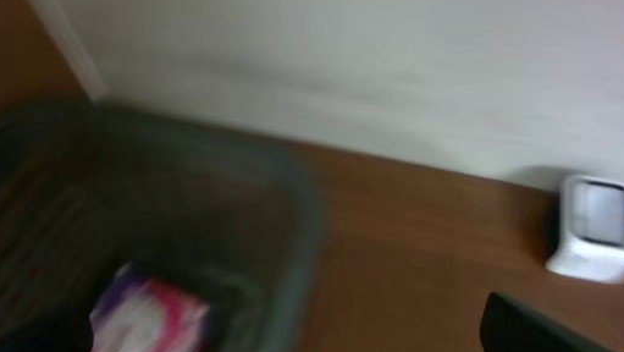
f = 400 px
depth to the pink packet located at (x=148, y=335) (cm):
43.8
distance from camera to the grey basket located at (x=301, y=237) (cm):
28.4
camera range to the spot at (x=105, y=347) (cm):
42.8
